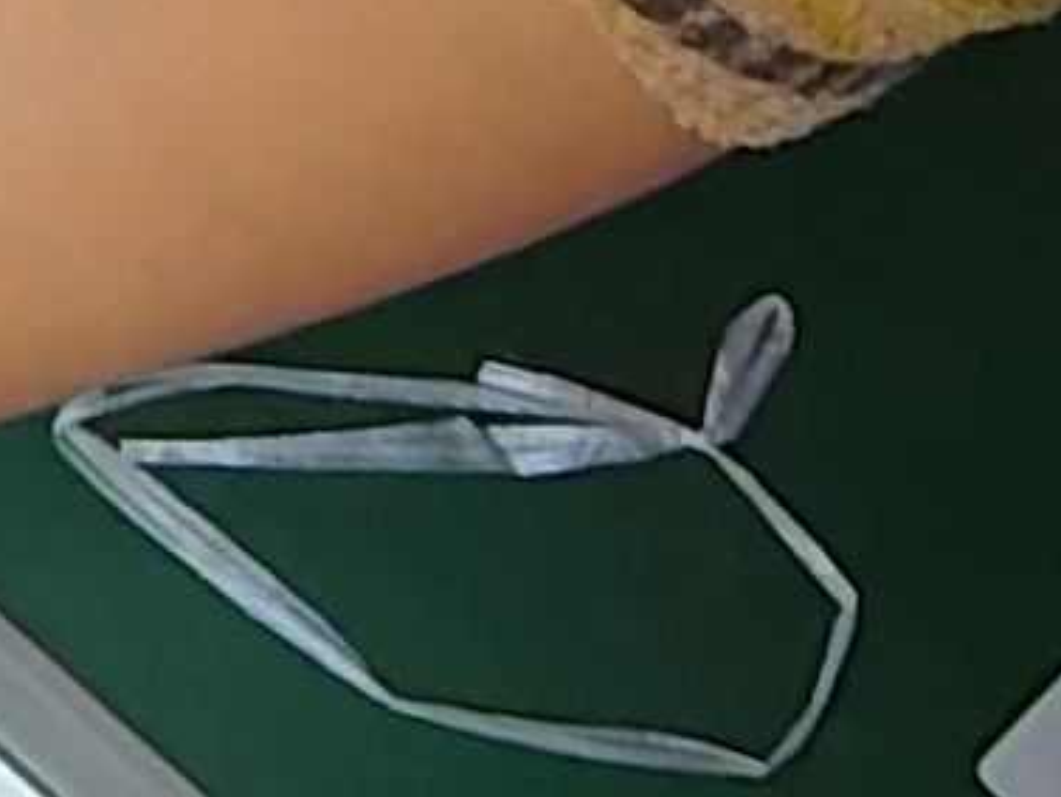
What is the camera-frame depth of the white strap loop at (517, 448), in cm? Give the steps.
Opposite edges: (50, 438), (798, 346)
True size across the view ≈ 16.2 cm
Size in pixels = √((798 − 50)² + (438 − 346)²) = 754 px
Focal length ≈ 1980 px
Depth = focal length × true size ÷ size in pixels = 1980 × 16.2 ÷ 754 = 42.5 cm
